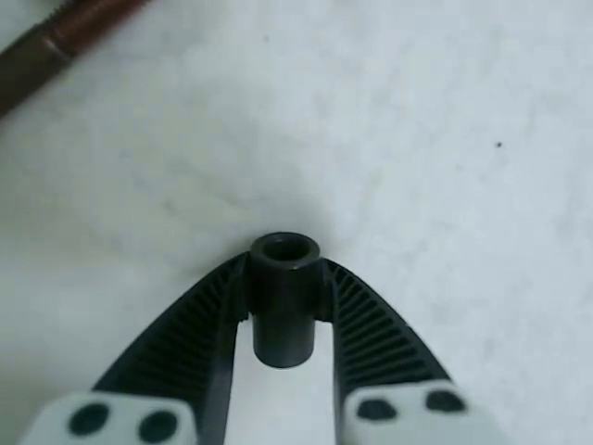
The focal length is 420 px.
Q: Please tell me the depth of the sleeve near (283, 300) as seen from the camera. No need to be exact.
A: 5 inches.
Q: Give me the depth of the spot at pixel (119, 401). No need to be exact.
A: 3 inches.
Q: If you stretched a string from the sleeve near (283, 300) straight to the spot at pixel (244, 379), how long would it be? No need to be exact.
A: 2 inches.
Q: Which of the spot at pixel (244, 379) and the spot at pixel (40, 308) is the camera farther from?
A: The spot at pixel (244, 379).
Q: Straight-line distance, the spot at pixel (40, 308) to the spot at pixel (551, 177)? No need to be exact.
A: 6 inches.
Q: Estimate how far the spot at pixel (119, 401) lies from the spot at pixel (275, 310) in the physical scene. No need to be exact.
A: 2 inches.
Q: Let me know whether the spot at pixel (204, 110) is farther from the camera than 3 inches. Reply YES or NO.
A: YES.
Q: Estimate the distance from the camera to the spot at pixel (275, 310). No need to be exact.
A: 5 inches.
